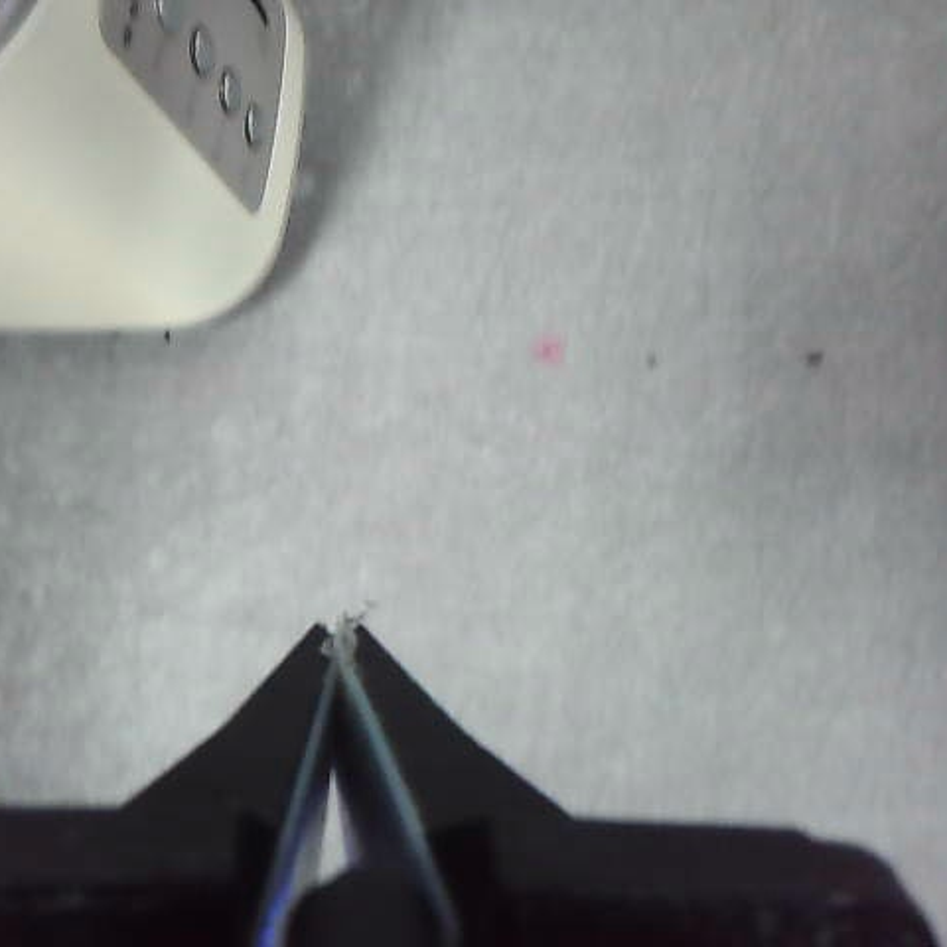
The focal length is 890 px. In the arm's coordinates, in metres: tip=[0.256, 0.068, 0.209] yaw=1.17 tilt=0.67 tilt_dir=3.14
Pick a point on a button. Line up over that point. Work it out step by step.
Button: pixel (229, 87)
Where the gripper would land: (507, 668)
Error right in the picture ≈ -0.074 m
Error up in the picture ≈ 0.182 m
Picture right, in the arm's axes = (cos(yaw), sin(yaw)) = (cos(1.17), sin(1.17)) = (0.390, 0.921)
Picture up, in the arm's axes = (-sin(yaw), cos(yaw)) = (-0.921, 0.390)
Move = error right × picture right + error up × picture up = -0.074 × (0.390, 0.921) + 0.182 × (-0.921, 0.390) = (-0.196, 0.003) m
Target = tip + move = (0.256, 0.068) + (-0.196, 0.003) = (0.060, 0.071) m
Length of the move = √((-0.196)² + 0.003²) = 0.196 m
Lined up before the move (within 0.02 m)? 0.196 ≥ 0.02, so no
